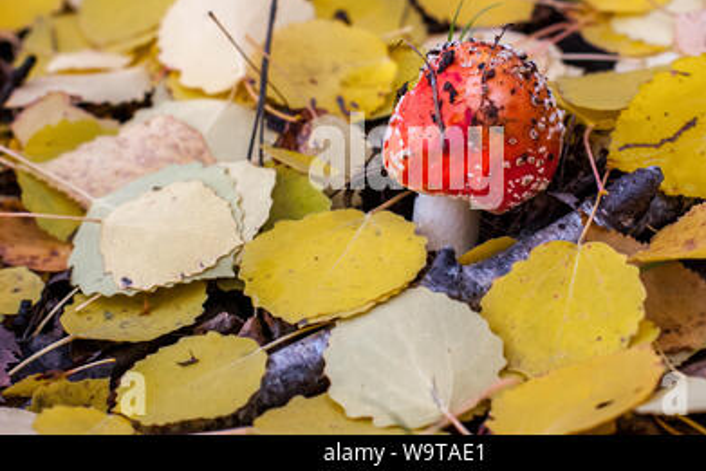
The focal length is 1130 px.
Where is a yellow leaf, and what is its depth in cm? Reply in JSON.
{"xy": [331, 264], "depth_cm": 31.8}
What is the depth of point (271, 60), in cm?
39.2
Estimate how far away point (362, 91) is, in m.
0.386
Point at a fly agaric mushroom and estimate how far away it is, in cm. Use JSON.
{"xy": [472, 138], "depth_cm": 30.3}
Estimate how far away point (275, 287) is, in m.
0.316
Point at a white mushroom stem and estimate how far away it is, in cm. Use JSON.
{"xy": [446, 222], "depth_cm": 33.9}
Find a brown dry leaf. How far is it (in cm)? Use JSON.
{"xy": [127, 157], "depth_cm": 37.6}
